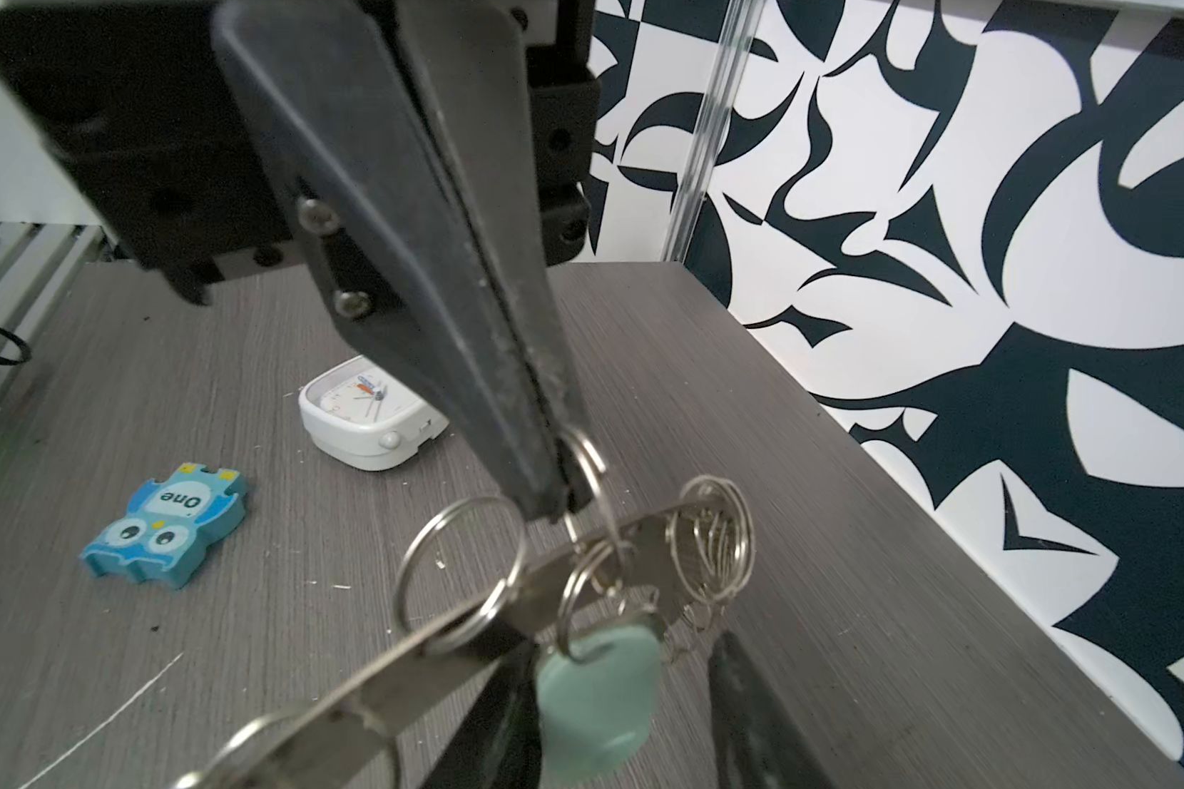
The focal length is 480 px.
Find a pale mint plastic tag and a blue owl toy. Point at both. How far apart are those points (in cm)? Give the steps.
Pale mint plastic tag: at (600, 728), depth ≈ 6.7 cm
Blue owl toy: at (186, 511), depth ≈ 29.1 cm
Difference across the image ≈ 26.6 cm
Depth difference = 29.1 − 6.7 = 22.4 cm
Distance = √(difference across the image² + depth difference²) = √(26.6² + 22.4²) = 34.8 cm
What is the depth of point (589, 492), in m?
0.074
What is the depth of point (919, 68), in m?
0.486
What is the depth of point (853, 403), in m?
0.583
